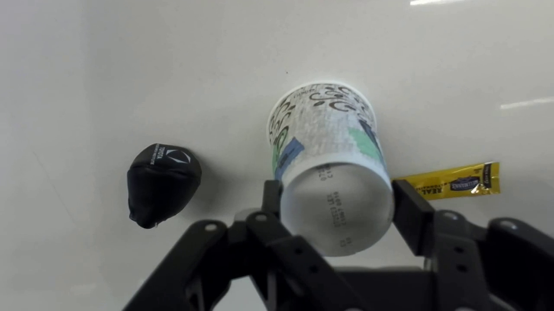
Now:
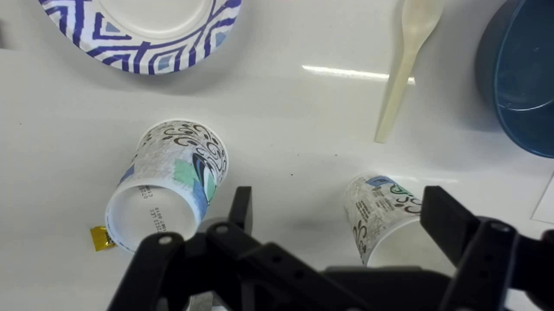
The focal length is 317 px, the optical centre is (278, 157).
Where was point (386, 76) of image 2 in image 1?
out of view
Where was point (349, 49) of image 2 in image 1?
out of view
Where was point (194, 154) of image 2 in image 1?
moved
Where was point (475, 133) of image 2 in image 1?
out of view
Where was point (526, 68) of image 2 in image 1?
out of view
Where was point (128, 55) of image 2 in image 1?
out of view
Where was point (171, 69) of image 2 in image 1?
out of view
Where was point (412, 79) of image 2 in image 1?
out of view
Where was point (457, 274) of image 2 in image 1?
on the gripper
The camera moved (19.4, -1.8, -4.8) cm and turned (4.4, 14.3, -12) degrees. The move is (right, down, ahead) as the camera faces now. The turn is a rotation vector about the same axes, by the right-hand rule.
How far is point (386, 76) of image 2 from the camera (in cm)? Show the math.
Same point in image 1: out of view, so can't triangulate
Depth ~ 30.4 cm
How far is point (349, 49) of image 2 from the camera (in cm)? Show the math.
Same point in image 1: out of view, so can't triangulate
Depth ~ 29.2 cm
